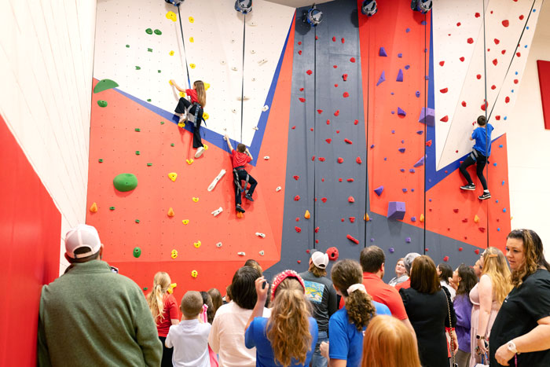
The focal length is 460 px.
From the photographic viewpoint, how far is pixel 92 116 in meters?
6.21

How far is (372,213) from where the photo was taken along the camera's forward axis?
7598 millimetres

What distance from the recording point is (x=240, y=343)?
2.54 m

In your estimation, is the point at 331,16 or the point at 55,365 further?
the point at 331,16

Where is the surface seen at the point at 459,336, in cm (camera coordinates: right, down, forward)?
(171, 142, 427)

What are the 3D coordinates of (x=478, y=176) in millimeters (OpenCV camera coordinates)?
(3553, -124, 8031)

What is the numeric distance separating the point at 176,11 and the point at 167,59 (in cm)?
78

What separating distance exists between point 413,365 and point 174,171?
543cm

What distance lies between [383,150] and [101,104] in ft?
14.7

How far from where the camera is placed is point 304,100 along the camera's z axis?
7566 mm

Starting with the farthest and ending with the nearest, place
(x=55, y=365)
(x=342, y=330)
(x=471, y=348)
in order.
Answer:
(x=471, y=348), (x=342, y=330), (x=55, y=365)

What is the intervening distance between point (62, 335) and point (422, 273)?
2311 millimetres

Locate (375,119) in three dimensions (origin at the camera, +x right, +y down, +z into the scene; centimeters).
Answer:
(170, -108, 779)

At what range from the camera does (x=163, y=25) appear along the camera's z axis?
6.71m

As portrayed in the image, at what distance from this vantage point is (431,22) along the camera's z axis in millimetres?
8188

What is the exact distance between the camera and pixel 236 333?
8.35ft

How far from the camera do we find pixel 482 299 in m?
3.67

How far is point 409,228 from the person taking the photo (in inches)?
304

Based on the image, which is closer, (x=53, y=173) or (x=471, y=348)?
(x=53, y=173)

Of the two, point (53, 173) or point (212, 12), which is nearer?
point (53, 173)

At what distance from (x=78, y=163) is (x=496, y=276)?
12.3ft

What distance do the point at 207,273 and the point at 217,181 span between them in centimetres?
133

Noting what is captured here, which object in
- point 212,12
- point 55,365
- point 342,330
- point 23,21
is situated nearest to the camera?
point 23,21
